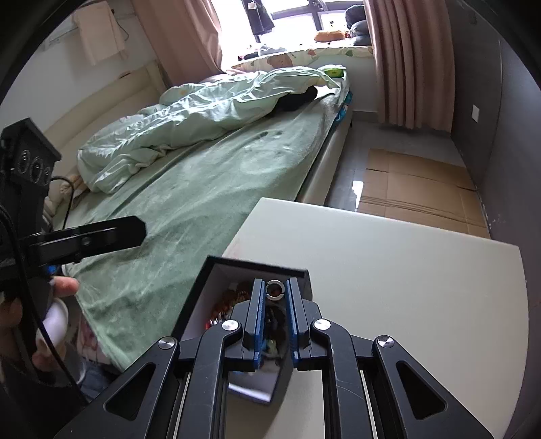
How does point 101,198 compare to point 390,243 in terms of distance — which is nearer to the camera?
point 390,243

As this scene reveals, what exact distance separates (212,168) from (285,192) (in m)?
0.186

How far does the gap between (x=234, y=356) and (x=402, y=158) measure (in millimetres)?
1310

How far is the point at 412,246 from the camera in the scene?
21.1cm

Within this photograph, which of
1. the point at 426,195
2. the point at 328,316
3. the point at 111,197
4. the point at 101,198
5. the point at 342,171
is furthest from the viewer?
the point at 342,171

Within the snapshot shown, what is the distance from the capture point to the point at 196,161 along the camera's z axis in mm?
516

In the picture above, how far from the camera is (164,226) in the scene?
0.354m

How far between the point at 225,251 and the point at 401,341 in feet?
0.792

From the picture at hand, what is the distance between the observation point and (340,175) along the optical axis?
1.031 metres

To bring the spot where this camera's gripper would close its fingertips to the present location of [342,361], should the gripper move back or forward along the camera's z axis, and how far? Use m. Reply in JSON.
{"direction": "back", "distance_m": 0.073}

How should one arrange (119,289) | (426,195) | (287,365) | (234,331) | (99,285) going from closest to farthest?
(234,331)
(287,365)
(119,289)
(99,285)
(426,195)

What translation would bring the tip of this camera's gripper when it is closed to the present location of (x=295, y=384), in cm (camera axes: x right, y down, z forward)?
(1.9, 10.5, 2.7)

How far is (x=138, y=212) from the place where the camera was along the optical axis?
16.84 inches

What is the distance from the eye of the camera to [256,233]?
0.289 meters

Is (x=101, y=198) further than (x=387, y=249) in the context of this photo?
Yes

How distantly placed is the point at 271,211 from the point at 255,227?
34 millimetres

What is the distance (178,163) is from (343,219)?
50.9cm

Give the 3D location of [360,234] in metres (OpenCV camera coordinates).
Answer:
(0.109, 0.002, 0.244)

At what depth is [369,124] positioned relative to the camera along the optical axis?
4.427 ft

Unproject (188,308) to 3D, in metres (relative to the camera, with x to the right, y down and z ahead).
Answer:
(-0.080, 0.073, 0.177)

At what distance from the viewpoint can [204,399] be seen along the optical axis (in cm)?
4.2

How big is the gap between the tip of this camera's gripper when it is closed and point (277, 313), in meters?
0.065

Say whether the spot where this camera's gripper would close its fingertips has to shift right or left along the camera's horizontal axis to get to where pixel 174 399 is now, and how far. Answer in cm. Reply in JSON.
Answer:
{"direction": "left", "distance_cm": 3.5}

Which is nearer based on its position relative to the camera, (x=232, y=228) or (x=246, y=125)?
(x=232, y=228)

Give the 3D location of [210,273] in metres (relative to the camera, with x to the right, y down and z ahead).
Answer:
(-0.064, 0.041, 0.204)

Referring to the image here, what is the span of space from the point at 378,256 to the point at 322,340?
0.179 meters

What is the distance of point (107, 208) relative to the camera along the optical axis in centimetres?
53.2
